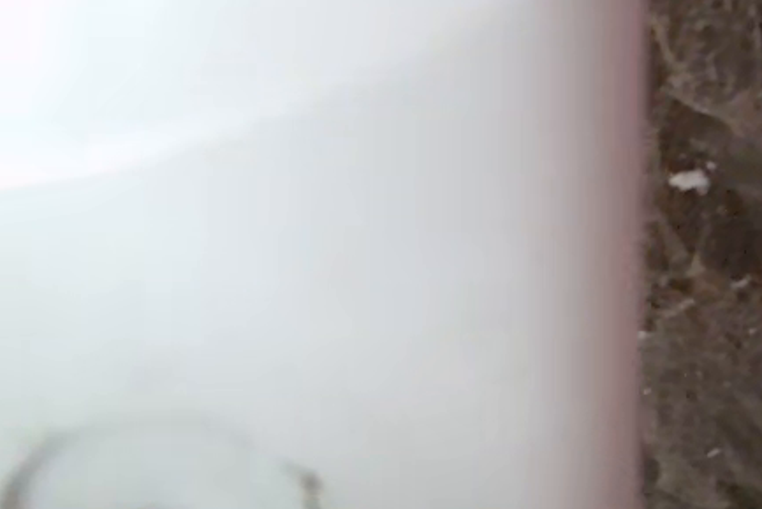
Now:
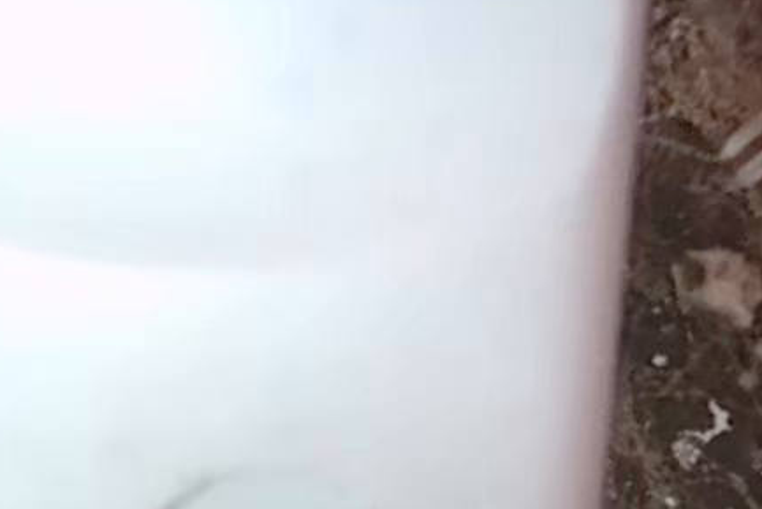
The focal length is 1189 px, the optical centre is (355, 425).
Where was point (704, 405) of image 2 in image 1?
out of view
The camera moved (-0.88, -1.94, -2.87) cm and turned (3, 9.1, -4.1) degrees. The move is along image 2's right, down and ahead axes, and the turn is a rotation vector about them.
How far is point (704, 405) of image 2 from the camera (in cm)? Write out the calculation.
In image 1: out of view, so can't triangulate
Depth ≈ 21.7 cm
